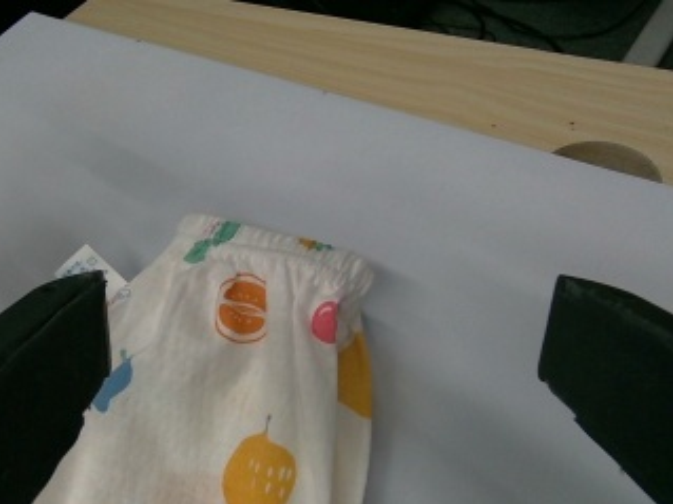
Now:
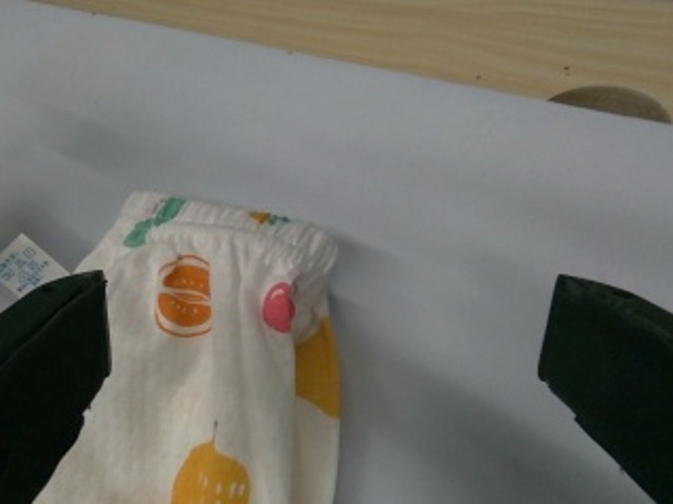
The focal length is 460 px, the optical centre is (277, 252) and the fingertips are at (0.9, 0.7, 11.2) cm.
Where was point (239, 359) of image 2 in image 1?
[291, 364]
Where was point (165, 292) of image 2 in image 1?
[225, 303]
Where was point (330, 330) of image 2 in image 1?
[363, 343]
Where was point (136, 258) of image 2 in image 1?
[198, 272]
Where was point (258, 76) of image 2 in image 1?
[295, 113]
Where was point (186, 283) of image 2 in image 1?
[242, 297]
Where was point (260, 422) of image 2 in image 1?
[308, 418]
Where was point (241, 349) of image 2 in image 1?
[293, 355]
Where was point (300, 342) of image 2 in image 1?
[338, 352]
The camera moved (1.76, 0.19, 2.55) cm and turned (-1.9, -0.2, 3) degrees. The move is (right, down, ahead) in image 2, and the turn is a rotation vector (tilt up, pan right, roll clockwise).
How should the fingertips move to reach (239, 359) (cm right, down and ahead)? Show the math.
Match in image 1: (291, 364)
Lens distortion: small
With the camera's turn undone = (291, 364) rotated by (1.9, 0.2, -3) degrees = (298, 347)
Shift in x = 298 - 239 = 59 px
Pixels from centre = 298 - 277 = 21 px
Depth = (focal length * move right - pixels from centre * move ahead) / shift = (460 * 1.76 - 21 * 2.55) / 59 = (809.6 - 53.55) / 59 = 756.05 / 59 = 12.8 cm
Right of the camera = (x - centre x) * depth / focal length = (239 - 277) * 12.8 / 460 = -1.1 cm
Down from the camera = (y - centre y) * depth / focal length = (359 - 252) * 12.8 / 460 = 3.0 cm
From the fingertips = (right, down, depth) - fingertips = (-1.1, 3.0, 12.8) - (0.9, 0.7, 11.2) = (-2.0, 2.3, 1.6) cm
Between the fingers? no
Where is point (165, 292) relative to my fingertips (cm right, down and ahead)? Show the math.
Match in image 1: (225, 303)
Lens distortion: small
With the camera's turn undone = (225, 303) rotated by (1.9, 0.2, -3) degrees = (229, 290)
Shift in x = 229 - 165 = 64 px
Pixels from centre = 229 - 277 = -48 px
Depth = (focal length * move right - pixels from centre * move ahead) / shift = (460 * 1.76 - (-48) * 2.55) / 64 = (809.6 - (-122.4)) / 64 = 932 / 64 = 14.6 cm
Right of the camera = (x - centre x) * depth / focal length = (165 - 277) * 14.6 / 460 = -3.6 cm
Down from the camera = (y - centre y) * depth / focal length = (292 - 252) * 14.6 / 460 = 1.3 cm
From the fingertips = (right, down, depth) - fingertips = (-3.6, 1.3, 14.6) - (0.9, 0.7, 11.2) = (-4.5, 0.6, 3.4) cm
Between the fingers? no
